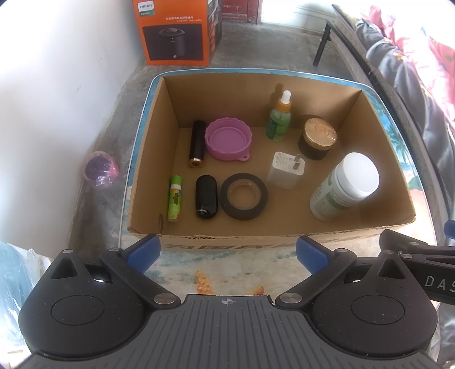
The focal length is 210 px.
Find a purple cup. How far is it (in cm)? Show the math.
Location: (228, 136)
Endpoints: (205, 138), (251, 139)
Apparent span = sqrt((251 - 205)^2 + (139 - 138)^2) = 46 px
True span: about 6.7 cm
Distance = focal length * true span / apparent span = 210 * 6.7 / 46 = 30.6 cm
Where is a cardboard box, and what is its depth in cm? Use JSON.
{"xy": [184, 99], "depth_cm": 28.2}
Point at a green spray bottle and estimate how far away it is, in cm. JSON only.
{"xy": [280, 115], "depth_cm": 28.2}
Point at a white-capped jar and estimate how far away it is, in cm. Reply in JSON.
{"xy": [354, 178], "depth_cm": 18.8}
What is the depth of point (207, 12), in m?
0.789
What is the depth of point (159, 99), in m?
0.231
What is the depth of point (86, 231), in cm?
70.2
